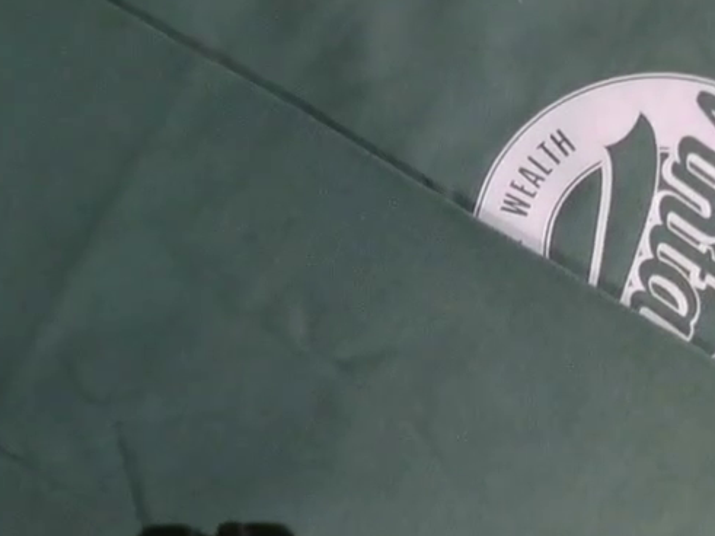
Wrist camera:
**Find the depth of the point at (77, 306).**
~296 mm

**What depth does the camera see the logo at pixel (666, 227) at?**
~307 mm

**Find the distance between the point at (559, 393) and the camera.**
~305 mm

